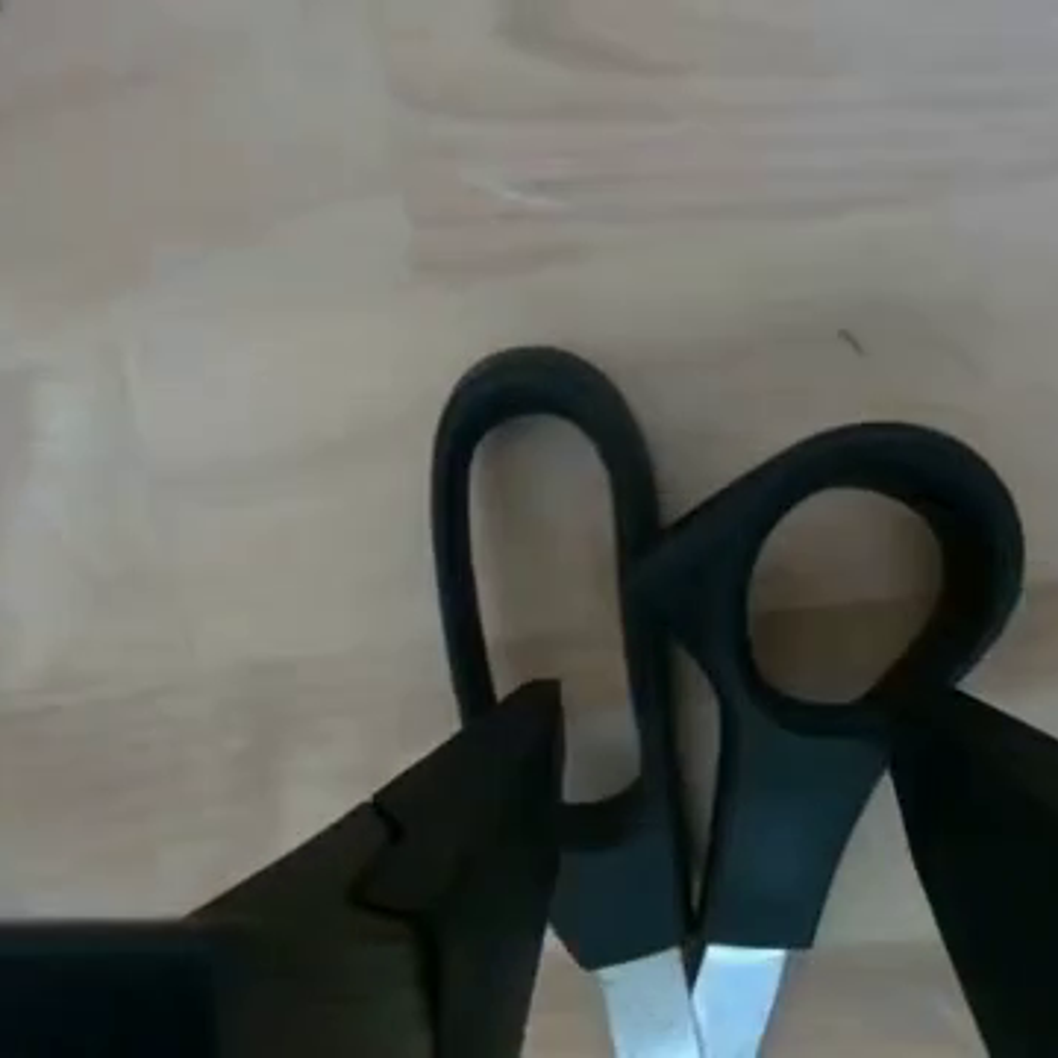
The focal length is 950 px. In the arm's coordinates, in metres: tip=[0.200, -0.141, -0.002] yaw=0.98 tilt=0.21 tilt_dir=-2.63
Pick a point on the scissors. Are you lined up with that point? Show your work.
Scissors: pixel (786, 833)
Spot straight below the gripper: (727, 681)
Gap right in the picture ≈ 0.007 m
Gap up in the picture ≈ -0.019 m
Picture right, in the arm's axes = (cos(yaw), sin(yaw)) = (cos(0.98), sin(0.98)) = (0.557, 0.830)
Picture up, in the arm's axes = (-sin(yaw), cos(yaw)) = (-0.830, 0.557)
Move = gap right · picture right + gap up · picture up = 0.007 · (0.557, 0.830) + (-0.019) · (-0.830, 0.557) = (0.020, -0.005) m
Goal = tip + move = (0.200, -0.141) + (0.020, -0.005) = (0.220, -0.146) m
Length of the move = √(0.020² + (-0.005)²) = 0.021 m
Lined up (within 0.02 m)? 0.021 ≥ 0.02, so no
